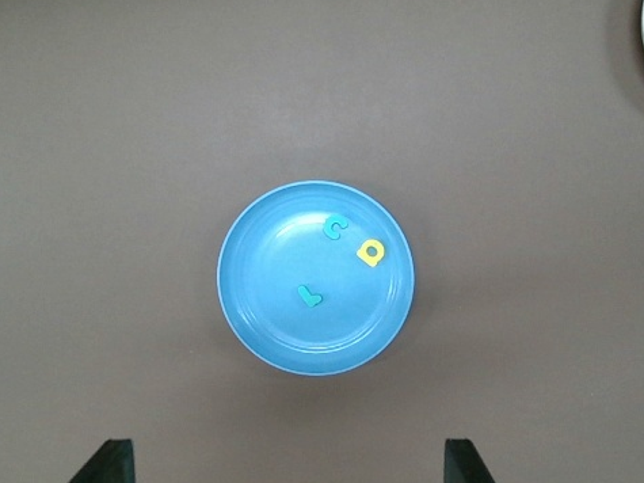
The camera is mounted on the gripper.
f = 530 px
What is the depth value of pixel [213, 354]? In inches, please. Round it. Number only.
22
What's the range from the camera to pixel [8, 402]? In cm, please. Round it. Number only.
57
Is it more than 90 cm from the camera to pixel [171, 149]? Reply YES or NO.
NO
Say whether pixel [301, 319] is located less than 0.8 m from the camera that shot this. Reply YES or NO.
YES
